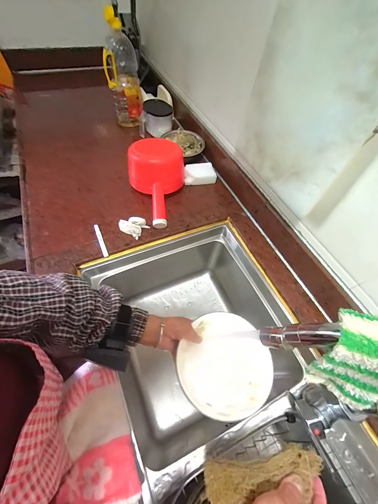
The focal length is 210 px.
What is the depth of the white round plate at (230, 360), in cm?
40.6
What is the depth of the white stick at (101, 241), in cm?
55.0
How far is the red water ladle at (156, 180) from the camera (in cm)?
58.9
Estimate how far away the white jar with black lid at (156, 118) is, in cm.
79.6
